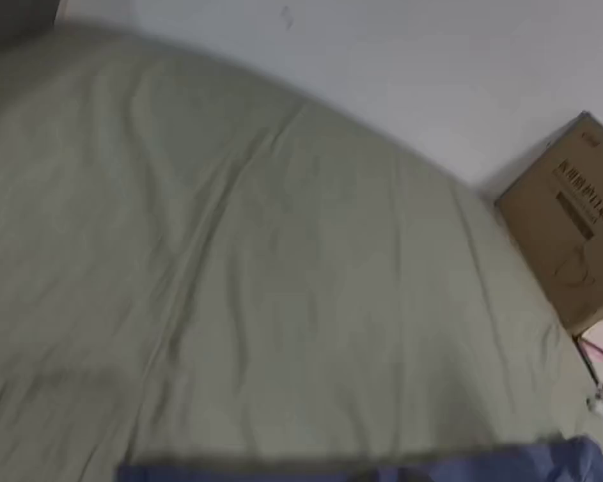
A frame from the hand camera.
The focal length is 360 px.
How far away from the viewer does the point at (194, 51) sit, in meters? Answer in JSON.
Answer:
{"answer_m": 0.72}
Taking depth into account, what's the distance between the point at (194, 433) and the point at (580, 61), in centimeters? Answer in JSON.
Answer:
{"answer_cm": 130}
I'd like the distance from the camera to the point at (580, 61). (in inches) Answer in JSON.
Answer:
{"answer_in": 33}
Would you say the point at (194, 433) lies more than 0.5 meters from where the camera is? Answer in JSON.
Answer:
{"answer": false}
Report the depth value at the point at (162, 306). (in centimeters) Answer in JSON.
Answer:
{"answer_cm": 29}
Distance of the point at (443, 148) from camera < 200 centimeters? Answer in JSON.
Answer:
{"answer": true}
